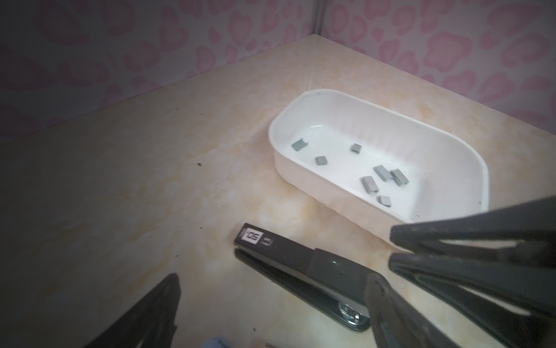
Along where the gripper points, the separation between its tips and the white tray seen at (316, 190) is 148 millimetres.
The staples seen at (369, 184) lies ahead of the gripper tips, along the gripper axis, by 175 millimetres.
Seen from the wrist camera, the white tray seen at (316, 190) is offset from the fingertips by 60 millimetres right.
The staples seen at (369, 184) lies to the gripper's right.
